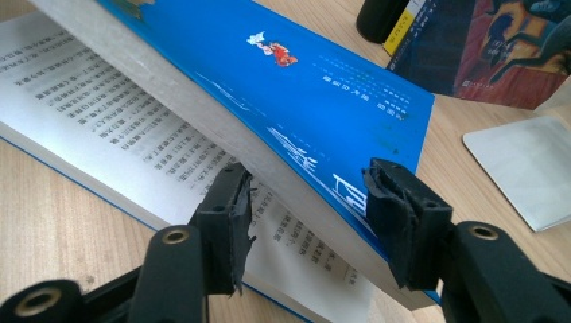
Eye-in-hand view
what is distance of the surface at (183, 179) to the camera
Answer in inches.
Estimated at 5.6 in.

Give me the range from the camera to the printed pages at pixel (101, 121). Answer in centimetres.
15.3 cm or so.

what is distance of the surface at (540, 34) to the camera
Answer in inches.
The camera is 9.0 in from the surface at (540, 34).

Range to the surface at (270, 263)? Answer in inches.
It's roughly 5.3 in from the lens.

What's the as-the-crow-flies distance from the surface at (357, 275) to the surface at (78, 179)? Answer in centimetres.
Around 14.4 cm.

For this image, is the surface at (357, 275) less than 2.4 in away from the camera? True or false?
False.

